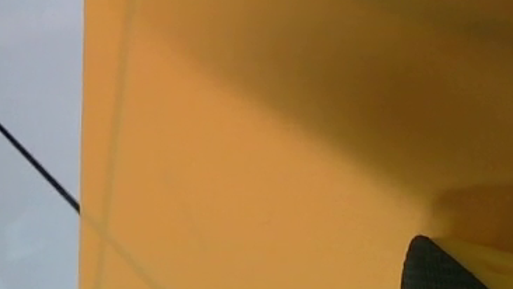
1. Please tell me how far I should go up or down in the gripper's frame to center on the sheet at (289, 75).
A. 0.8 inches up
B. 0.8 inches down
A.
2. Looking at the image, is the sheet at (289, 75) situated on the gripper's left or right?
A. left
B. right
B.
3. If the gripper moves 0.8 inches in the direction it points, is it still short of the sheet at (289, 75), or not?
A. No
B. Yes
B.
